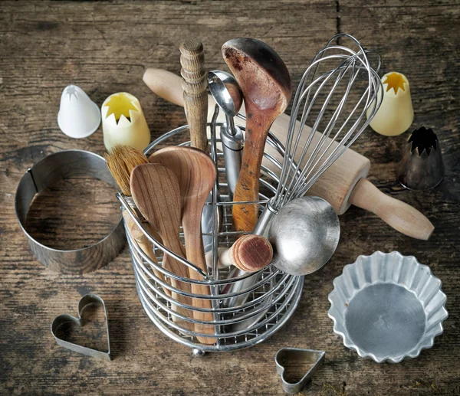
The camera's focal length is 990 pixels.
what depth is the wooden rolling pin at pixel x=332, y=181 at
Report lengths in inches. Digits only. 37.7
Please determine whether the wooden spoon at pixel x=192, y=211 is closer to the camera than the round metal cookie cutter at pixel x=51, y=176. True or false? True.
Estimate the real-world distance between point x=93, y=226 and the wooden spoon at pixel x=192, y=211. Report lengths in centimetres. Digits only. 19.3
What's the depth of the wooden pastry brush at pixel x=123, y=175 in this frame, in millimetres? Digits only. 814
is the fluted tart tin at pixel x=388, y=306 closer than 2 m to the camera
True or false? True.
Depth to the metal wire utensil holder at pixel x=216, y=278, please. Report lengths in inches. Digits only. 34.1
